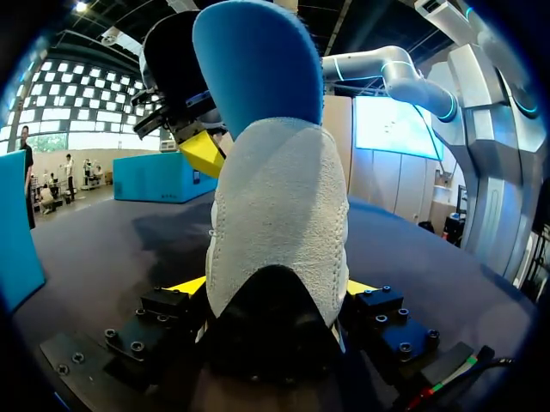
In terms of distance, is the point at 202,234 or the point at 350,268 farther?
the point at 202,234

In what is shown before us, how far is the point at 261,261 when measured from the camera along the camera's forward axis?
0.247 feet

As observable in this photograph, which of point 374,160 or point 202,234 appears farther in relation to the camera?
point 374,160

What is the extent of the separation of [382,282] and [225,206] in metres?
0.179

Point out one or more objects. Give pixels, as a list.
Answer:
- blue underside [258,60]

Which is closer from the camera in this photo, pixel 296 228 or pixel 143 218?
pixel 296 228

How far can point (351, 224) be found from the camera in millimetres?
370

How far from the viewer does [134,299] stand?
10.7cm

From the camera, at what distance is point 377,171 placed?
2.083 metres

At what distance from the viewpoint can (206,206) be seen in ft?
1.472

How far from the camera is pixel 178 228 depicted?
279 millimetres

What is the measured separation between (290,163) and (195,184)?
1.722 feet

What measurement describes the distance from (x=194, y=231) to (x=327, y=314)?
0.255 metres

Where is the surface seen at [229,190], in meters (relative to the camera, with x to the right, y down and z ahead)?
(-0.021, -0.009, 0.083)

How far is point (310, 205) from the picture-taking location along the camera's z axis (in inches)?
3.13

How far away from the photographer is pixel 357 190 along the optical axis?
213.6cm

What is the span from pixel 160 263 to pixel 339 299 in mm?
186

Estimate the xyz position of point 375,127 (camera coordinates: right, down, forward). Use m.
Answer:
(1.120, -0.915, 1.628)
